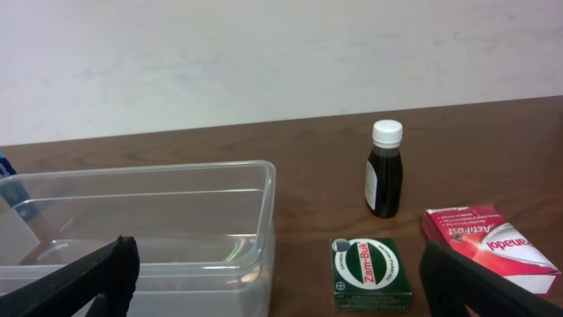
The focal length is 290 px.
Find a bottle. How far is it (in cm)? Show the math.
Location: (383, 165)
Opposite edges: (366, 167), (402, 169)
Span in pixels = √((402 - 366)² + (169 - 167)²) = 36 px
Real span ≈ 3.8 cm
Distance from the camera = focal length × real span / span in pixels = 290 × 3.8 / 36 = 30.6 cm
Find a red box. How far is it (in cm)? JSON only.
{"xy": [471, 228], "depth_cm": 26.8}
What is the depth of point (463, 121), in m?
0.527
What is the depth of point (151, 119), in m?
0.609
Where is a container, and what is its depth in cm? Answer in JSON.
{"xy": [192, 208], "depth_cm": 33.2}
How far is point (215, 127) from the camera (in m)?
0.620
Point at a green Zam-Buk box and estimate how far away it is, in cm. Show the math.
Location: (372, 289)
Opposite edges: (333, 275), (404, 275)
Span in pixels = 404 - 333 = 71 px
Real span ≈ 6.0 cm
Distance from the camera = focal length × real span / span in pixels = 290 × 6.0 / 71 = 24.5 cm
